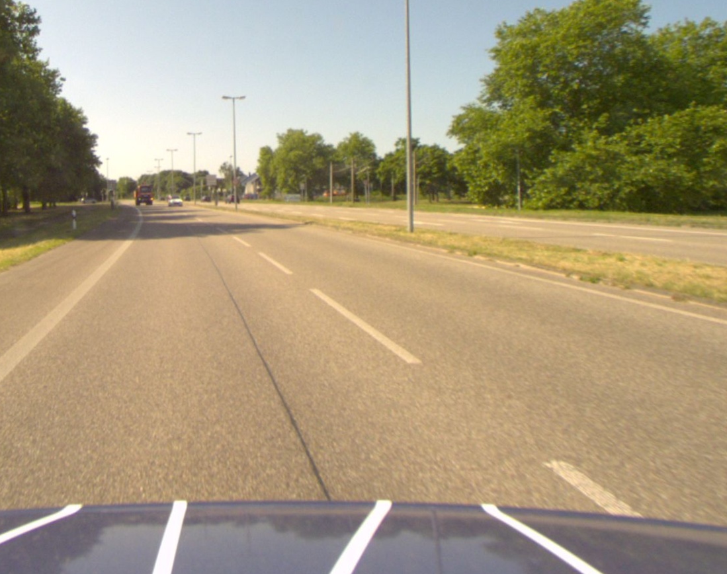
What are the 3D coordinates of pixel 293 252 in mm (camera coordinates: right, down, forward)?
(-1947, -872, 15937)

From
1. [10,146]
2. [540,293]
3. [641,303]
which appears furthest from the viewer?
[10,146]

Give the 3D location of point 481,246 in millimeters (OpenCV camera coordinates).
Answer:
(2800, -1147, 17584)

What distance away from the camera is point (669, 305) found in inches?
357

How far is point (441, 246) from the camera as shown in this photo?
54.4 feet

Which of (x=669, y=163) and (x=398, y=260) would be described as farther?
(x=669, y=163)

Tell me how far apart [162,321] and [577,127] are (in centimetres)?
4552

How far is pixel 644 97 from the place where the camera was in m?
48.3

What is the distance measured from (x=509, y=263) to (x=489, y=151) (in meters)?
37.0

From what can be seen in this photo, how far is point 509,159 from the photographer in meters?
47.8

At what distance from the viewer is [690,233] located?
25058mm

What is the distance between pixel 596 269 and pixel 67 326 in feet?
31.3

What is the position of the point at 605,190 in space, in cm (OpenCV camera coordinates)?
(1451, -657, 4474)

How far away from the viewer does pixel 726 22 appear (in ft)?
197

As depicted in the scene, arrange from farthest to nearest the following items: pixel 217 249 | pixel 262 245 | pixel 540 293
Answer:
pixel 262 245
pixel 217 249
pixel 540 293

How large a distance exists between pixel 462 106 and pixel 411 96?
34942mm

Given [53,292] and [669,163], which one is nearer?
[53,292]

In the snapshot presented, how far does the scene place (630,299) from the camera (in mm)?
9569

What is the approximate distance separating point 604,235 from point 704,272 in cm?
1070

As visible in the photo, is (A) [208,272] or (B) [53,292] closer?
(B) [53,292]

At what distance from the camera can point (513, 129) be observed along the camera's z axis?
47233mm

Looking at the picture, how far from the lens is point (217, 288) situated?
10.3 metres

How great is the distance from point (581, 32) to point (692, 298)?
42852 mm
